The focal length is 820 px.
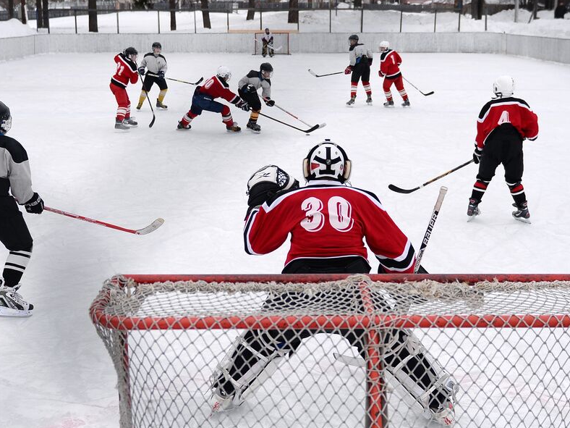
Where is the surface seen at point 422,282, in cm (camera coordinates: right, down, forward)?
(43, 22, 254)

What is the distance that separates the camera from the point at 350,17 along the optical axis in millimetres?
33100

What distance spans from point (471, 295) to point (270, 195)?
110 centimetres

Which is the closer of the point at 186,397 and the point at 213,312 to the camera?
the point at 213,312

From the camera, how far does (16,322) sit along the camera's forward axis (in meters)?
4.76

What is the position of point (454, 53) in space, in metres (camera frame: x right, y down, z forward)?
(5.42, -5.10, 26.23)

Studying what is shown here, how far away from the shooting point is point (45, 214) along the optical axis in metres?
7.12

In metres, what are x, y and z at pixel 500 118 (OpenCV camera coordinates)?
(1.63, -0.72, 6.20)

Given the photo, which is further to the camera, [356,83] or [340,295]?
[356,83]

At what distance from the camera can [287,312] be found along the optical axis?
236 cm

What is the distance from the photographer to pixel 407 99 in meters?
13.3

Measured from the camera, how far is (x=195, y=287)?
2.55 m

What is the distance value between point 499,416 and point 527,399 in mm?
194

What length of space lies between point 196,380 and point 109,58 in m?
22.3

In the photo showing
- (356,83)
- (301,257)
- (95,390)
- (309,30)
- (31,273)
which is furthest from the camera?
(309,30)

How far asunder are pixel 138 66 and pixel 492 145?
7.35 m

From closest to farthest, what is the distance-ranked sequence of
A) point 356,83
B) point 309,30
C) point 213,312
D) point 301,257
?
point 213,312
point 301,257
point 356,83
point 309,30

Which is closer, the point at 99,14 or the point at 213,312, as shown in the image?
the point at 213,312

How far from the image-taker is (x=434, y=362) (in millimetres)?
3132

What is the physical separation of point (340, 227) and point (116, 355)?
1.04 meters

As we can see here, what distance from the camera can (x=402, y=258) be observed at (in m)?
3.19

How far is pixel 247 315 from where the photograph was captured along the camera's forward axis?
7.44 feet

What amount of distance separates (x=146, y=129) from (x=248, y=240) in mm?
8344
